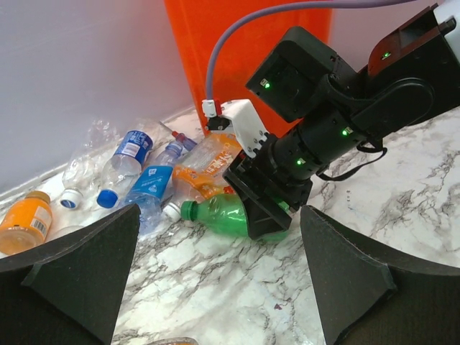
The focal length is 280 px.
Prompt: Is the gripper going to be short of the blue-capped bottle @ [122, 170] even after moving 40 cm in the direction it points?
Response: no

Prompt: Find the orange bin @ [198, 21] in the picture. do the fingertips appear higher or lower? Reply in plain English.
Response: In the picture, the fingertips appear lower than the orange bin @ [198, 21].

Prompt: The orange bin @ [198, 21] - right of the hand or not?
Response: no

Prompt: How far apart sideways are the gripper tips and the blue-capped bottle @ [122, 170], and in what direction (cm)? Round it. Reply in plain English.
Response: With respect to the gripper tips, the lateral displacement of the blue-capped bottle @ [122, 170] is 20 cm left.

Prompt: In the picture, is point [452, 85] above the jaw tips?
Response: Yes.

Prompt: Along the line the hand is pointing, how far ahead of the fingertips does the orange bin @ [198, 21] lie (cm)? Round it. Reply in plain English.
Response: The approach depth from the fingertips to the orange bin @ [198, 21] is about 37 cm.

